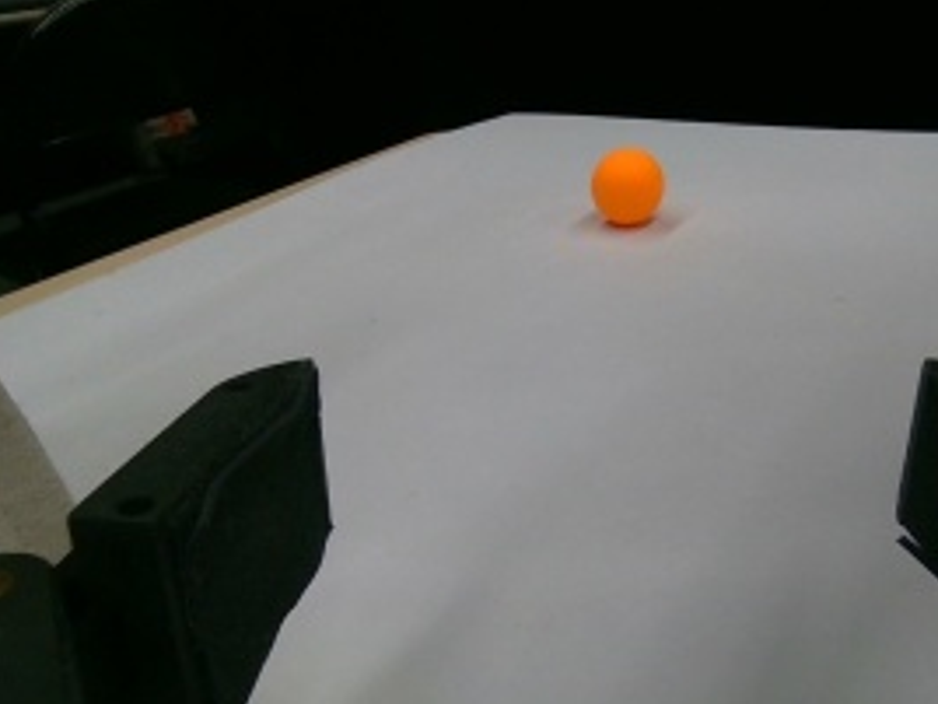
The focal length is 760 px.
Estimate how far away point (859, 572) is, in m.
0.199
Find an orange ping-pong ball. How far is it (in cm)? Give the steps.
Location: (628, 183)
Endpoints: (628, 148), (628, 225)
Size in the image = 225 - 148 = 77 px
Actual size: about 4.0 cm
Distance = focal length * actual size / size in the image = 760 * 4.0 / 77 = 39.5 cm
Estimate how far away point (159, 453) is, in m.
0.078
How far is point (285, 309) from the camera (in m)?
0.365
